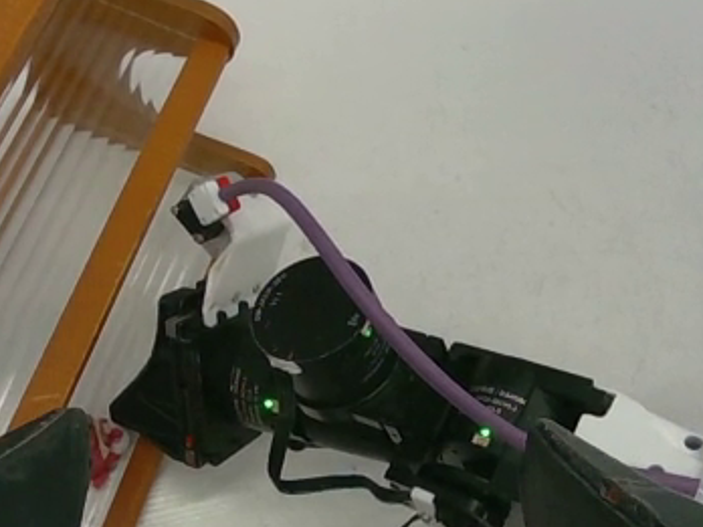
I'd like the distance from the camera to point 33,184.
Estimated at 57.7 cm.

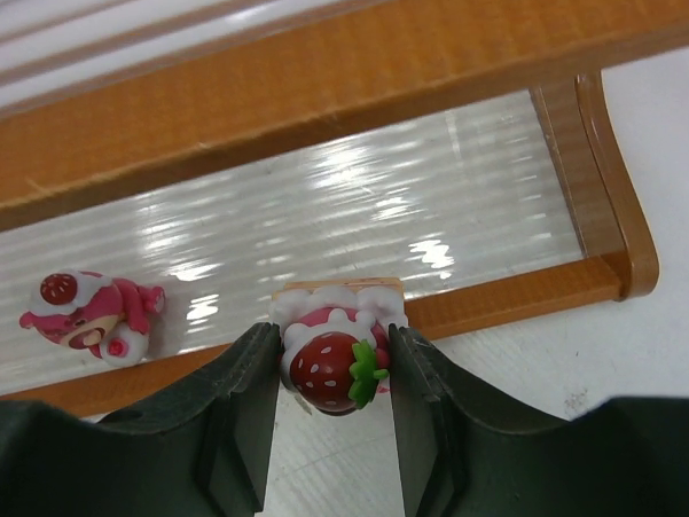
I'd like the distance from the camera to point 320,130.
Estimated at 8.0 cm.

